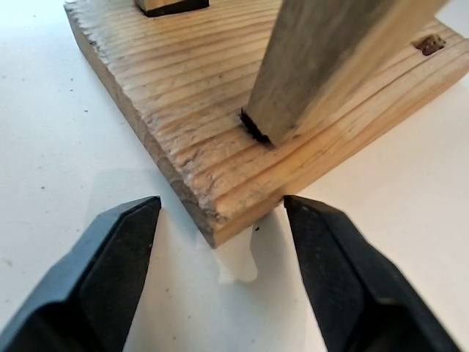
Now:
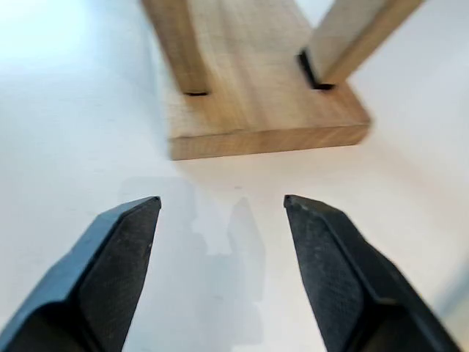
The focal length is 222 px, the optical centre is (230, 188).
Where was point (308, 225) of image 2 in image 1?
on the gripper
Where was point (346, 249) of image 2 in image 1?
on the gripper
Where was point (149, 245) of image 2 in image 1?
on the gripper
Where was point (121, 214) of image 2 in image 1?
on the gripper
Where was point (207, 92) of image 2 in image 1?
moved
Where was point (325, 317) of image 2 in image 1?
on the gripper
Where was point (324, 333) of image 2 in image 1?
on the gripper
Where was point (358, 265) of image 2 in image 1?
on the gripper
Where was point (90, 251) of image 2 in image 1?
on the gripper
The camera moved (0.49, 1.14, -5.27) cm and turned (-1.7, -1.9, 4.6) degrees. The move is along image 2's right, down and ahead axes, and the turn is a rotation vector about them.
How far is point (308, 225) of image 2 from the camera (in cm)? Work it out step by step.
Match in image 1: it moves with the camera, so can't triangulate
Depth by eye ≈ 7.7 cm
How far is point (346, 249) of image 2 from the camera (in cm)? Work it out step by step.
Match in image 1: it moves with the camera, so can't triangulate
Depth by eye ≈ 5.9 cm
